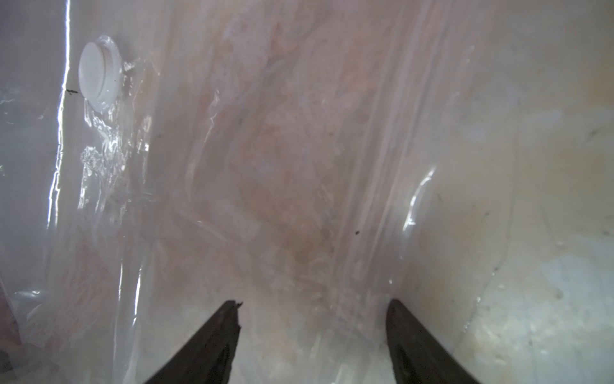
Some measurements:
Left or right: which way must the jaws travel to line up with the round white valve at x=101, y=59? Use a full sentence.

Relative to my fingers, the round white valve at x=101, y=59 is on my left.

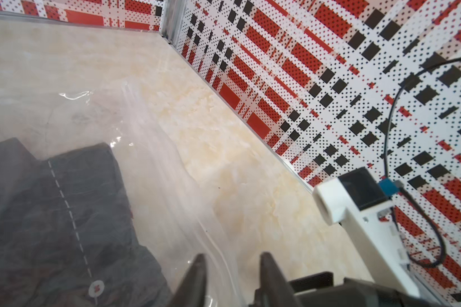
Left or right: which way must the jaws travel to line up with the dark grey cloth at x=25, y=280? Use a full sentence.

Relative to my fingers, the dark grey cloth at x=25, y=280 is on my left.

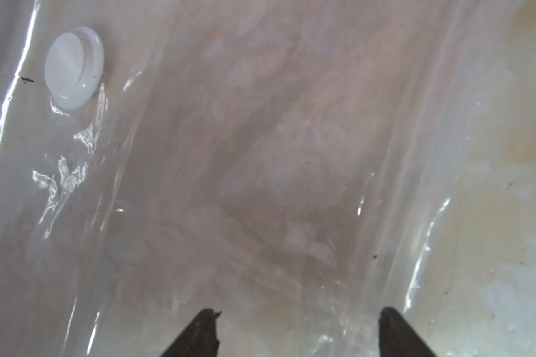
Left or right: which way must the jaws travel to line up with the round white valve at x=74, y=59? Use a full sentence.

Relative to my fingers, the round white valve at x=74, y=59 is on my left.

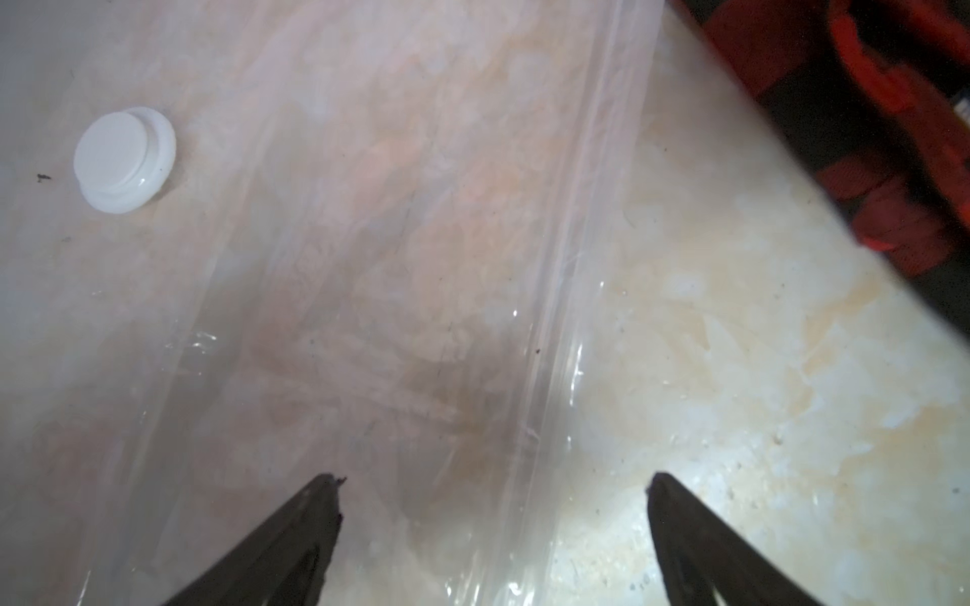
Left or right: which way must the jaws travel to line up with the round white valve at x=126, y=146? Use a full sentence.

Relative to my fingers, the round white valve at x=126, y=146 is on my left.

